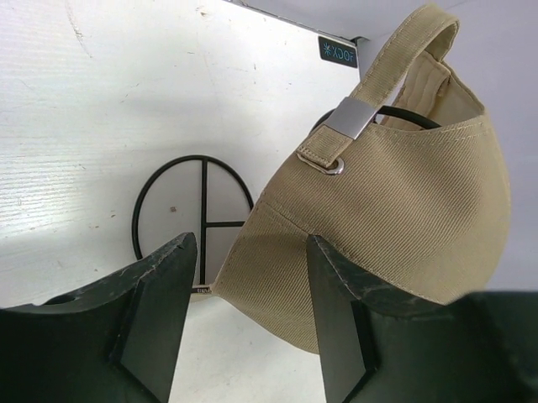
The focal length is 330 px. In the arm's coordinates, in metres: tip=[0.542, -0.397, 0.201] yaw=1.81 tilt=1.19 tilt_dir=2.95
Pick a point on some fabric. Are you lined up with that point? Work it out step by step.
Fabric: at (415, 210)
Going straight down, the gripper lands at: (104, 241)
Gap right in the image ≈ 0.046 m
Gap up in the image ≈ 0.015 m
Image right, in the arm's axes = (cos(yaw), sin(yaw)) = (cos(1.81), sin(1.81)) = (-0.237, 0.972)
Image up, in the arm's axes = (-sin(yaw), cos(yaw)) = (-0.972, -0.237)
Move = gap right × image right + gap up × image up = 0.046 × (-0.237, 0.972) + 0.015 × (-0.972, -0.237) = (-0.025, 0.041) m
New position = tip + move = (0.542, -0.397) + (-0.025, 0.041) = (0.517, -0.356) m
Distance to move = √((-0.025)² + 0.041²) = 0.048 m
Lined up (within 0.02 m)? 0.048 ≥ 0.02, so no
